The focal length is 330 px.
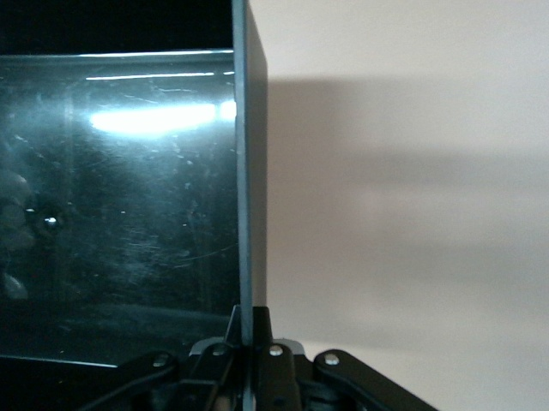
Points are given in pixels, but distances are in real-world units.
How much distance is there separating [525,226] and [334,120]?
7.31 inches

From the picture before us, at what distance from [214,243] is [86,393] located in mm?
126

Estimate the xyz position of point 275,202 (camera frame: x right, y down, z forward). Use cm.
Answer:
(-0.1, -0.4, 31.3)

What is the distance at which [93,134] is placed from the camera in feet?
0.687

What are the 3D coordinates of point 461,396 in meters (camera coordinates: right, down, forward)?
(0.191, 0.197, 0.340)

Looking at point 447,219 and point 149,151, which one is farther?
point 447,219

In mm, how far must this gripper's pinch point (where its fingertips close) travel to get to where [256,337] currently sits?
35

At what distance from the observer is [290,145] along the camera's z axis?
0.295 meters

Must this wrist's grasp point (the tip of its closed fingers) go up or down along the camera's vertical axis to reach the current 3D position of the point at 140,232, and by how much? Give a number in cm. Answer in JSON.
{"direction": "up", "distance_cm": 4.3}

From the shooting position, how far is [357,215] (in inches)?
11.93

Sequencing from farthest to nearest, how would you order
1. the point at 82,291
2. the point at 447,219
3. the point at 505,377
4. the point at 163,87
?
1. the point at 505,377
2. the point at 447,219
3. the point at 82,291
4. the point at 163,87

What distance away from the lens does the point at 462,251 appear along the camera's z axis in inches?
11.64

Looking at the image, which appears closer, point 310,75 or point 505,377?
point 310,75

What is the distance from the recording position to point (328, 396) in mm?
104

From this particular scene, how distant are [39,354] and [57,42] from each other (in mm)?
211

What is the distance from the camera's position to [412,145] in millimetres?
277

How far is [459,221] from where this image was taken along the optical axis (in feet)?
0.946

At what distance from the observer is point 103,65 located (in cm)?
20.1

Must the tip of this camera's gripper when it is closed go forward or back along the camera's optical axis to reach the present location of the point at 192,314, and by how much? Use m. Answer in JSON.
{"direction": "forward", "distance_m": 0.062}

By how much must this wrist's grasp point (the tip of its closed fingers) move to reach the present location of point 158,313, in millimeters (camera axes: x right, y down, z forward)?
(-71, 14, 63)

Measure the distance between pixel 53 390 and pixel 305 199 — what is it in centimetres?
23.1

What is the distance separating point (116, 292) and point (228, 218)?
0.316 ft

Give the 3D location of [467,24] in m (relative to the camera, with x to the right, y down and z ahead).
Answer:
(0.143, -0.136, 0.245)

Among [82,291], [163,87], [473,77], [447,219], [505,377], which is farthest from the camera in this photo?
[505,377]

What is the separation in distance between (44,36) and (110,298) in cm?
16.4

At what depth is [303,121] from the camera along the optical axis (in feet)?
0.941
